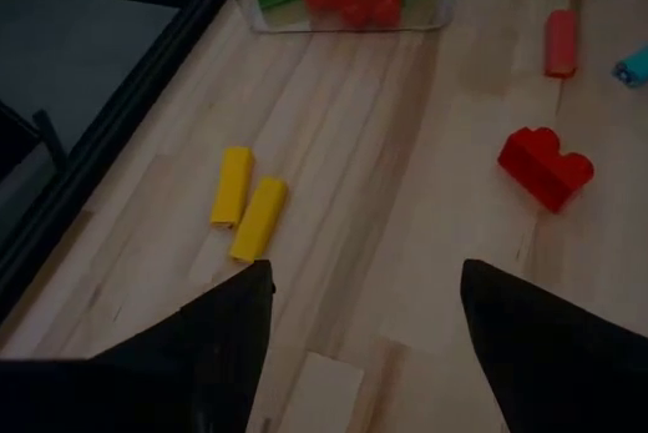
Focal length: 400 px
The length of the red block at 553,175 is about 6 cm.
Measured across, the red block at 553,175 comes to 4 cm.
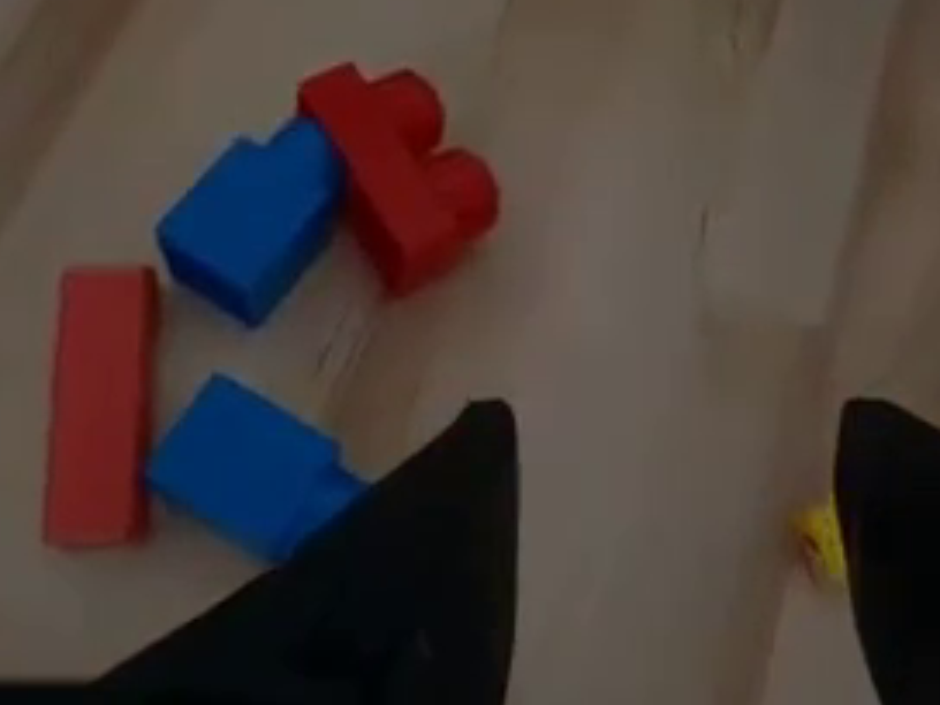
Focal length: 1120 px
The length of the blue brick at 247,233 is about 6 cm.
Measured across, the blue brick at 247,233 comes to 4 cm.
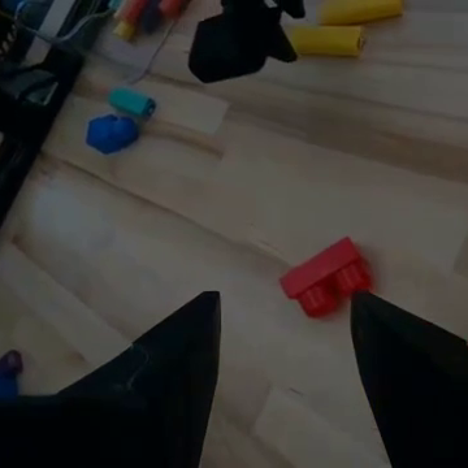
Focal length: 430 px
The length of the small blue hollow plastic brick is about 6 cm.
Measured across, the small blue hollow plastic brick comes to 4 cm.
